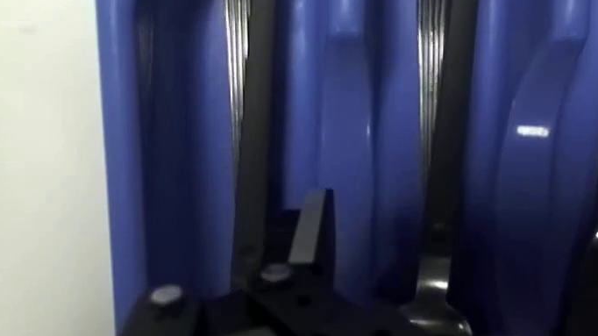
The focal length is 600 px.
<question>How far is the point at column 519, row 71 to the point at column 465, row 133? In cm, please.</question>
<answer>2.9 centimeters.</answer>
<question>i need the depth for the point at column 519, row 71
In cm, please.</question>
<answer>20.2 centimeters.</answer>
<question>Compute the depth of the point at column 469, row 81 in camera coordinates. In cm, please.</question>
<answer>20.8 centimeters.</answer>
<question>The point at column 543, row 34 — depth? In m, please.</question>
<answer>0.178 meters.</answer>
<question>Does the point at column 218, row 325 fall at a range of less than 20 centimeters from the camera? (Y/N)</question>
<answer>Y.</answer>
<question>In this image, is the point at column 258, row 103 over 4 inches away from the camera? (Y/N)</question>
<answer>Y.</answer>
